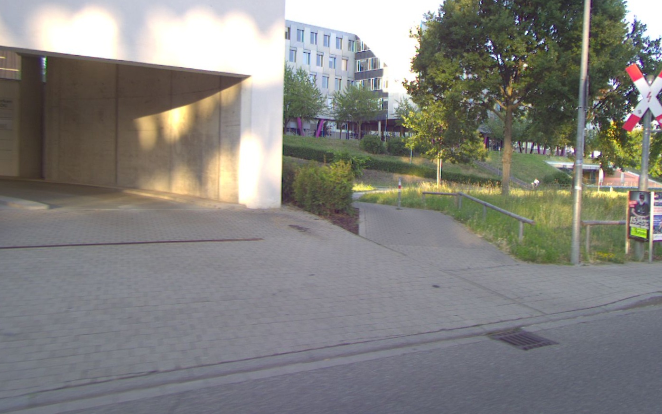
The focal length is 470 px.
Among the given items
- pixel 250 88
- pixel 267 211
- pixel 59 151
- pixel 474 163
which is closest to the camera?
pixel 267 211

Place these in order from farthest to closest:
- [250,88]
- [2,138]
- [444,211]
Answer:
[2,138], [444,211], [250,88]

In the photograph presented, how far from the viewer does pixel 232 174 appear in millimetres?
13223

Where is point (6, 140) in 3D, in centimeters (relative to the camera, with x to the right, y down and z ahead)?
(-1250, -247, 1823)

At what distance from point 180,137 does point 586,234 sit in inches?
463

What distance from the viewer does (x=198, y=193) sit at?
14.4 metres

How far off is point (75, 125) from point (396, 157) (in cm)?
4585

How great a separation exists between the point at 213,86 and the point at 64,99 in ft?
22.3

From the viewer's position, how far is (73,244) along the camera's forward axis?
7.58 meters

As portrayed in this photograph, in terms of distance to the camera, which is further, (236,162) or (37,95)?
(37,95)

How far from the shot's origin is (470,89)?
19.2m

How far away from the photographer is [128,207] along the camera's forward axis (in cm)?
1131

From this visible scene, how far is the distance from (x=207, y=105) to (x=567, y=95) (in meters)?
13.5

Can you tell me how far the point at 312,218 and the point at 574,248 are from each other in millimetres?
5593

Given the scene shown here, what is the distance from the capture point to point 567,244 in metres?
8.15

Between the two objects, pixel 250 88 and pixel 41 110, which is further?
pixel 41 110

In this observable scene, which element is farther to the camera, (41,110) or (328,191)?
(41,110)

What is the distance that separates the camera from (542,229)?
34.5 feet

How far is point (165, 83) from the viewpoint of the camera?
49.5 ft

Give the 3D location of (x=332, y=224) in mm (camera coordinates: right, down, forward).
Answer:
(47, 374, 10538)

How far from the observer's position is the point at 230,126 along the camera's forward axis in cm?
1320

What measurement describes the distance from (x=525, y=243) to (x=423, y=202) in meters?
7.20

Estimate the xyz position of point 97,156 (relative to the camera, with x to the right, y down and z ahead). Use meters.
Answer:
(-8.16, -1.69, 16.45)
